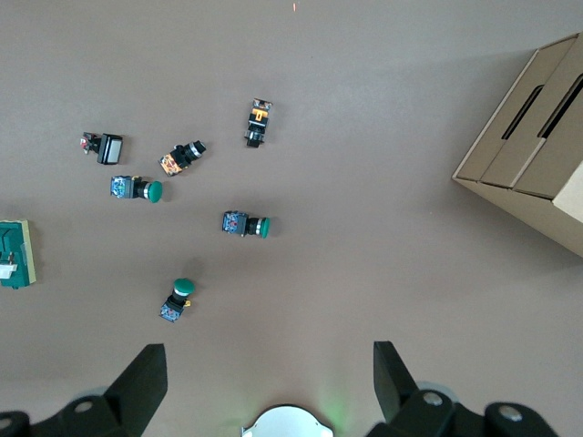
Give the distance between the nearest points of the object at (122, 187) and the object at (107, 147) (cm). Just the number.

2.0

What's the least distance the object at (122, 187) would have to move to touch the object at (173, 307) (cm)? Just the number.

14.6

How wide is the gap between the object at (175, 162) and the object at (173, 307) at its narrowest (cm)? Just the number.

19.0

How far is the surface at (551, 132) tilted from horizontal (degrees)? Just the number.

88

